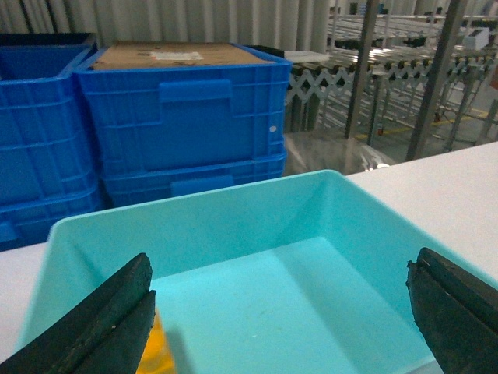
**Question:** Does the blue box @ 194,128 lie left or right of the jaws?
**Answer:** left

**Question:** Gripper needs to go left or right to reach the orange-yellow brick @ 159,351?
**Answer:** left

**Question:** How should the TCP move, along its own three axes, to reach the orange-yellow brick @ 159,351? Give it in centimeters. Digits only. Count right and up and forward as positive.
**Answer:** (-7.8, -14.4, 6.3)

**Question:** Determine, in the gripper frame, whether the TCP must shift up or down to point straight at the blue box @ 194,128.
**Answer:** down

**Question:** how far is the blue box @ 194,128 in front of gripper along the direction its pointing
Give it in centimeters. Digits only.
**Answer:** 40.7

